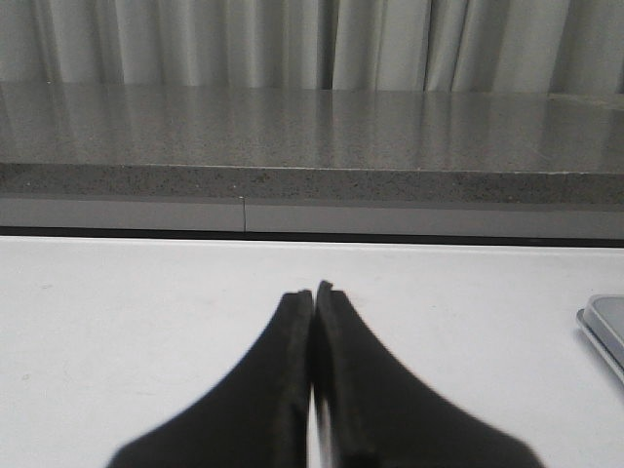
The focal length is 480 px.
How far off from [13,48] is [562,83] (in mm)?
1290

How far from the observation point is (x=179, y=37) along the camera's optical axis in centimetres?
109.0

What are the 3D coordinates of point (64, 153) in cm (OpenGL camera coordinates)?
(-30.8, 7.3, -59.9)

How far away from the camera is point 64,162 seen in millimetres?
566

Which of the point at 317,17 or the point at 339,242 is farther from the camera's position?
the point at 317,17

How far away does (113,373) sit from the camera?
37.7 centimetres

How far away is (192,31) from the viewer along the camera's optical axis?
1070mm

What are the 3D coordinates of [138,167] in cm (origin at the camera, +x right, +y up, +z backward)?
(-20.3, 5.3, -56.1)

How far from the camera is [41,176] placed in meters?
0.568

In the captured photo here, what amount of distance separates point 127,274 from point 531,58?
1030 millimetres

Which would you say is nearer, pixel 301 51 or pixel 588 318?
pixel 588 318

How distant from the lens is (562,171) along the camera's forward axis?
0.563 m

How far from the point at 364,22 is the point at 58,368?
0.961 m

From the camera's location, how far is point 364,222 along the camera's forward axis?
0.596 m

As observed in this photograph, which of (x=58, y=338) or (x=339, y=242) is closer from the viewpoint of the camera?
(x=58, y=338)

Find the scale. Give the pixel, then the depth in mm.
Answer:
[606,327], 384 mm

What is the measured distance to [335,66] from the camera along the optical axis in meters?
1.109
